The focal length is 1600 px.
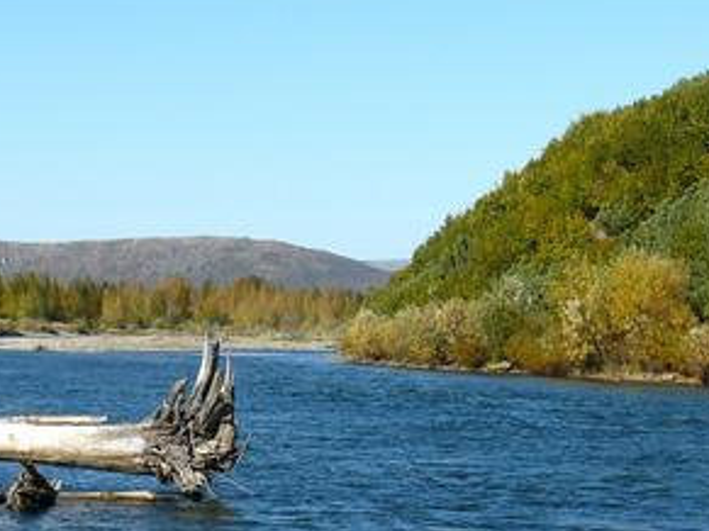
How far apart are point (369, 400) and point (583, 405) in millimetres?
10378

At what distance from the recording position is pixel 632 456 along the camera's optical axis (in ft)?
152

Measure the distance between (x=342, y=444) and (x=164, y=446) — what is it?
1923 cm

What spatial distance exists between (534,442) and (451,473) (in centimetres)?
1022

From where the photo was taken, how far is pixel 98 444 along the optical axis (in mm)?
31647

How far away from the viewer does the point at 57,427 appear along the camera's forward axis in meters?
32.2

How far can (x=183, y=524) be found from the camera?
30.7 meters

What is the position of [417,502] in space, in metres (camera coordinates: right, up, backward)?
(1.41, -5.27, -35.30)

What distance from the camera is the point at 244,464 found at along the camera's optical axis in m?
43.2

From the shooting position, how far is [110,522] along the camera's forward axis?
3076 centimetres

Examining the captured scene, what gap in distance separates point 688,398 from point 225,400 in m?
47.4

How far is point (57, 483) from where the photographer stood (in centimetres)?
3702

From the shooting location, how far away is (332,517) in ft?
107

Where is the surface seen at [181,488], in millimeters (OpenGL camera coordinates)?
(-3523, -4548, -32550)

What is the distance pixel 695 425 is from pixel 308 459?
1849cm

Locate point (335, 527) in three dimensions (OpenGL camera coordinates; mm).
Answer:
(-381, -5133, -31195)

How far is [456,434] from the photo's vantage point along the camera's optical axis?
5465 centimetres
